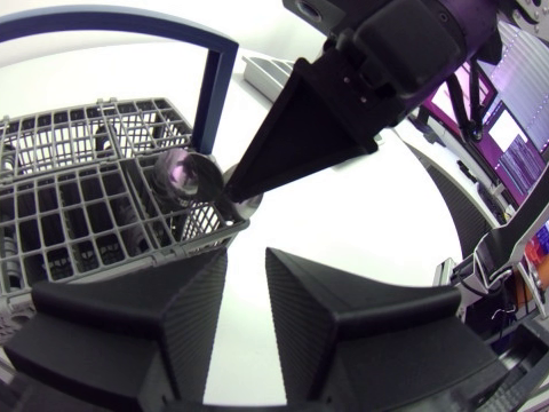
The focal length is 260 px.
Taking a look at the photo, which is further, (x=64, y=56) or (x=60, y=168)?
(x=64, y=56)

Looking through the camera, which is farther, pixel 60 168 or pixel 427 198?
pixel 427 198

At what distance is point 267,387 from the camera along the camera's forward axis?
0.20 metres

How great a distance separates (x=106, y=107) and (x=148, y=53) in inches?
18.64

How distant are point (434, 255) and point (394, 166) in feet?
0.92

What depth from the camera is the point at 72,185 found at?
0.389 feet

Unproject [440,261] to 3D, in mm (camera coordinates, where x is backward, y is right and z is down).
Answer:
(-480, 370, 127)

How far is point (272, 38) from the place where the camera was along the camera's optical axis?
915 mm

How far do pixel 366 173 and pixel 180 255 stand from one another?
1.655 feet

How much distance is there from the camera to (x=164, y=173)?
0.14 m

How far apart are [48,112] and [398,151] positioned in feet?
2.83

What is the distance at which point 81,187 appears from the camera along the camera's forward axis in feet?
0.40

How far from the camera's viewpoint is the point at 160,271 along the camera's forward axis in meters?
0.06

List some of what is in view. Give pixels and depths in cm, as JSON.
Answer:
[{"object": "basket", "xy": [63, 218], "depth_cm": 10.4}]

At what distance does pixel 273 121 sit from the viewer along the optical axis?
11.0 cm

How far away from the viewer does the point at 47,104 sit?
0.27 m

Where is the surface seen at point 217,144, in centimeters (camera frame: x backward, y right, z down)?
(-38.7, -8.7, -9.5)

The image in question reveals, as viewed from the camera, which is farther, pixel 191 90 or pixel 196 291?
pixel 191 90
